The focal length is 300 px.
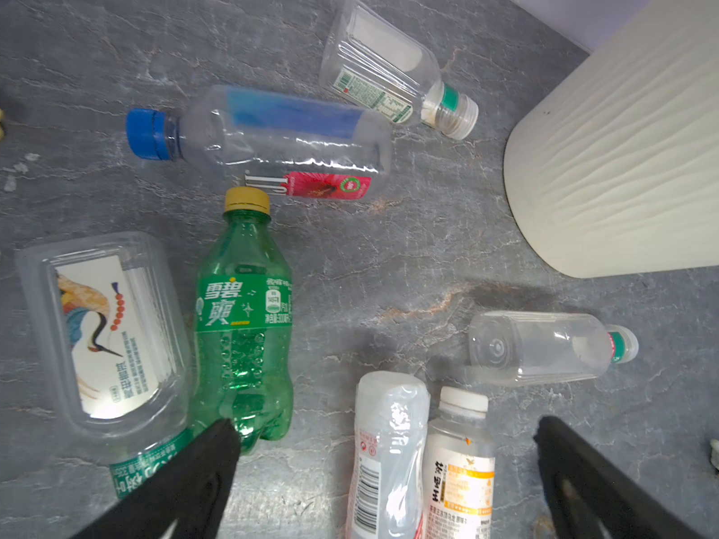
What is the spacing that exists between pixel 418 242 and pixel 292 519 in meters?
0.241

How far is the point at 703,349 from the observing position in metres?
0.437

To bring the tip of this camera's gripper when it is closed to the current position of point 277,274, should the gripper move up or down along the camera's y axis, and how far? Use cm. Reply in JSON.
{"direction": "up", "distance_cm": 4.7}

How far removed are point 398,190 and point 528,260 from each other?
180 millimetres

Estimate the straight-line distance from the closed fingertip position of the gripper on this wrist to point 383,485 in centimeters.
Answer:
13.9

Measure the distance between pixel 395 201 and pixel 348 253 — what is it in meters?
0.074

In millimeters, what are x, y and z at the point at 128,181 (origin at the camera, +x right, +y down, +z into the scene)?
(-173, -62, 240)

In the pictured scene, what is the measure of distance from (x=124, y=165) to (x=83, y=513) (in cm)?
21.7

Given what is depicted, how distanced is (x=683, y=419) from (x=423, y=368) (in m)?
0.419

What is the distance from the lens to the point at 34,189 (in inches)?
8.76

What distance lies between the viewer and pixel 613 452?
34.2 cm

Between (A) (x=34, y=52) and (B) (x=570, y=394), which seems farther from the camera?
(B) (x=570, y=394)

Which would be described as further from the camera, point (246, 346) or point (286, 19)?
point (286, 19)

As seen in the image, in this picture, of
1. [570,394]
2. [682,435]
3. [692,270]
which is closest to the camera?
[570,394]

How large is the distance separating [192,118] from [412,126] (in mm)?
217

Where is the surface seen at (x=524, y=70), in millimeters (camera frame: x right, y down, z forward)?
(235, -264, 411)

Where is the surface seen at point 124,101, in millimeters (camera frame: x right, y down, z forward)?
(-182, -122, 248)

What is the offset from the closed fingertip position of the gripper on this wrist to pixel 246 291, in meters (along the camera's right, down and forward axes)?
(-0.075, -0.037, 0.099)

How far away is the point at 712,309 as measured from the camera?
46.6 cm

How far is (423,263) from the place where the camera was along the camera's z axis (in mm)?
306

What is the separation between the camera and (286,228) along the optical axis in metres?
0.270

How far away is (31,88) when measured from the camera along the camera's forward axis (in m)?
0.232

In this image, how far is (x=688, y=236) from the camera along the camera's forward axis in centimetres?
22.7

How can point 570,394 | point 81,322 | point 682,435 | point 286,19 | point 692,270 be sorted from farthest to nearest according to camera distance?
point 692,270
point 682,435
point 570,394
point 286,19
point 81,322

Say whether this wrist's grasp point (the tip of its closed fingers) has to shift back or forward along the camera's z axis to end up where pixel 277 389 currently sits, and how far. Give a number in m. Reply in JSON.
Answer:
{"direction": "forward", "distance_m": 0.105}

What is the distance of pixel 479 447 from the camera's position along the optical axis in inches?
9.02

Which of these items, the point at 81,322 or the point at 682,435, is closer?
the point at 81,322
